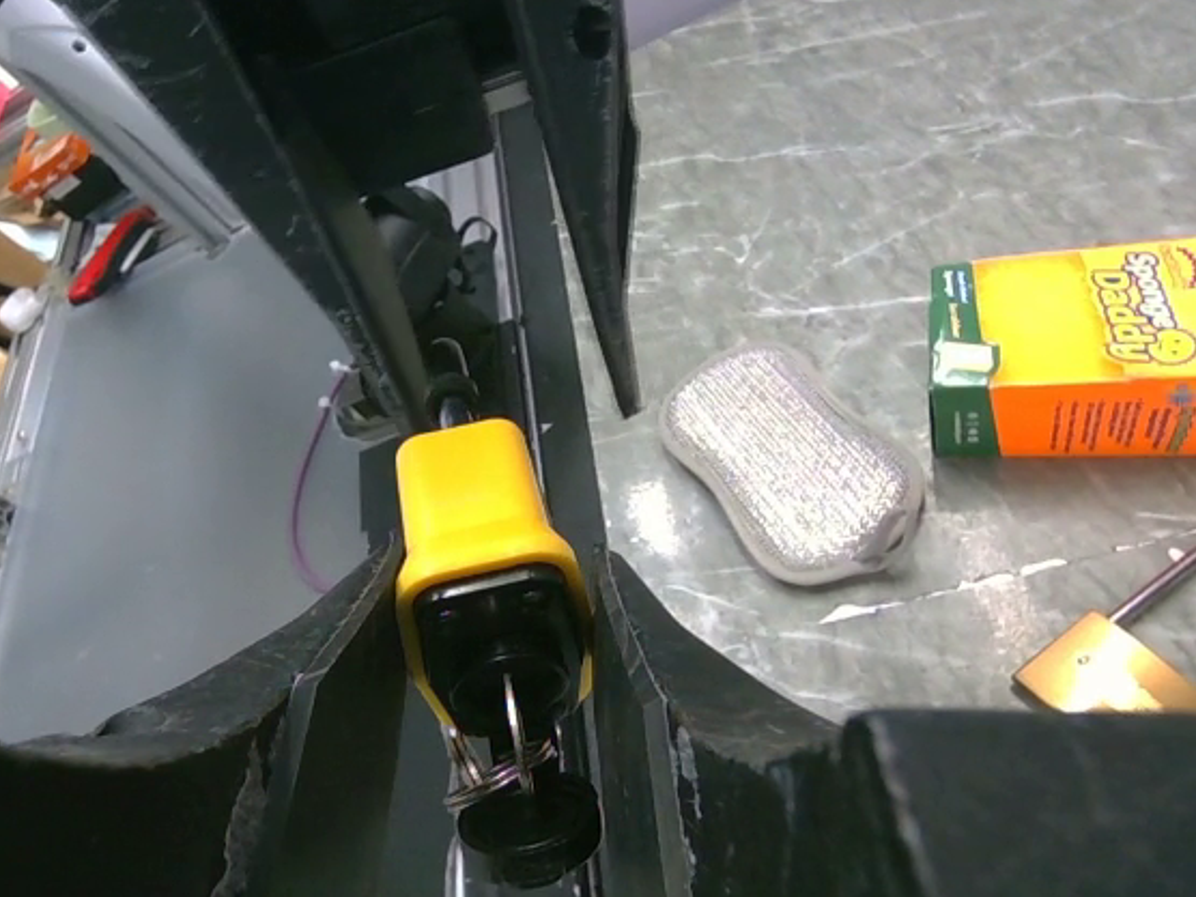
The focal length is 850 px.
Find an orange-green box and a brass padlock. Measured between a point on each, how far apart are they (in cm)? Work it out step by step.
Orange-green box: pixel (1068, 353), depth ≈ 35.7 cm
Brass padlock: pixel (1098, 670), depth ≈ 34.4 cm
Difference across the image ≈ 13.2 cm
Depth difference = 35.7 − 34.4 = 1.3 cm
Straight-line distance = √(difference across the image² + depth difference²) = √(13.2² + 1.3²) = 13.3 cm
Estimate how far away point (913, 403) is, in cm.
44.7
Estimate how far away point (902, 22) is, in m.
0.578
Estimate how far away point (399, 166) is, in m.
0.202
